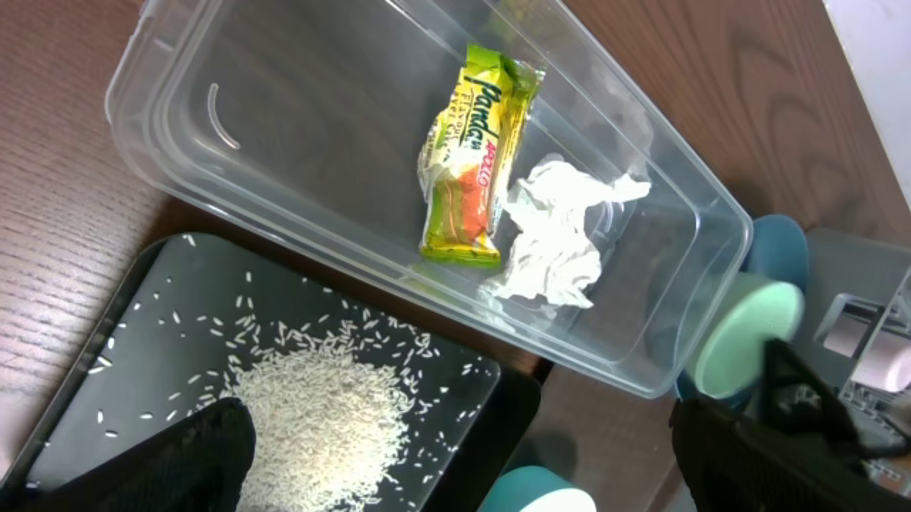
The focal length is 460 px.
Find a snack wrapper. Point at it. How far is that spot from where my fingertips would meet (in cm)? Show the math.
Where the fingertips would meet: pixel (454, 420), depth ≈ 9.5 cm
Snack wrapper: pixel (470, 148), depth ≈ 25.0 cm
Forward = object depth - fingertip depth = 25.0 - 9.5 = 15.5 cm
Right of the fingertips ≈ 0.7 cm
Down from the fingertips ≈ -9.2 cm
Straight-line distance = √(forward² + right² + down²) = √(15.5² + 0.7² + (-9.2)²) = 18.0 cm
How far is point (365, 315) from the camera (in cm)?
29.3
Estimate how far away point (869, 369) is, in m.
0.506
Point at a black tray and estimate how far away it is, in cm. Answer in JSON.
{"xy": [185, 279], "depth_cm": 23.7}
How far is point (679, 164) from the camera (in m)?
0.269
